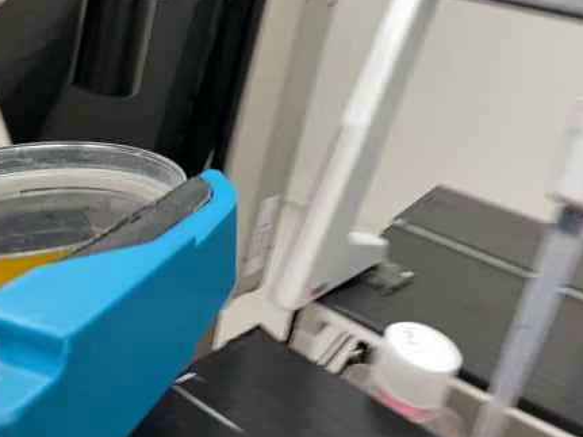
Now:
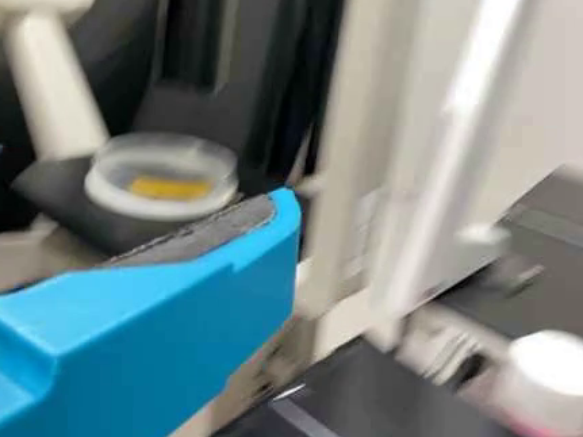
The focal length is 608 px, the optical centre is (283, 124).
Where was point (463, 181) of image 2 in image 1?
[354, 188]
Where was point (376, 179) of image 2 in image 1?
[278, 181]
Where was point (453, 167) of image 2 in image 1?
[347, 174]
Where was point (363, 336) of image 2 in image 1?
[260, 326]
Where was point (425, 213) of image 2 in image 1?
[319, 214]
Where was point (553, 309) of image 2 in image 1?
[424, 307]
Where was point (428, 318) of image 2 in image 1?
[315, 313]
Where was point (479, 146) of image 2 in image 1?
[370, 157]
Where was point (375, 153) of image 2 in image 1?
[278, 157]
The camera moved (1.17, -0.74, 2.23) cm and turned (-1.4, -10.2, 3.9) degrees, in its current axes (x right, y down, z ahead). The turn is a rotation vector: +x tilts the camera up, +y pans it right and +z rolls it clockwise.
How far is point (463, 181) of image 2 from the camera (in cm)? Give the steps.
Match in image 1: (354, 188)
Lens distortion: small
With the camera's turn undone = (354, 188) rotated by (1.4, 10.2, -3.9) degrees = (471, 166)
Parallax in y = 166 - 181 = -15 px
Pixels from centre = 166 - 124 = 42 px
Depth = (focal length × move down - pixels from centre × move ahead) / parallax = (608 × (-0.74) - 42 × 2.23) / (-15) = (-449.92 - 93.66) / (-15) = -543.58 / (-15) = 36.2 cm
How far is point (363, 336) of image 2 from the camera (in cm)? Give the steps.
Match in image 1: (260, 326)
Lens distortion: small
With the camera's turn undone = (260, 326) rotated by (1.4, 10.2, -3.9) degrees = (382, 309)
Parallax in y = 309 - 336 = -27 px
Pixels from centre = 309 - 124 = 185 px
Depth = (focal length × move down - pixels from centre × move ahead) / parallax = (608 × (-0.74) - 185 × 2.23) / (-27) = (-449.92 - 412.55) / (-27) = -862.47 / (-27) = 31.9 cm
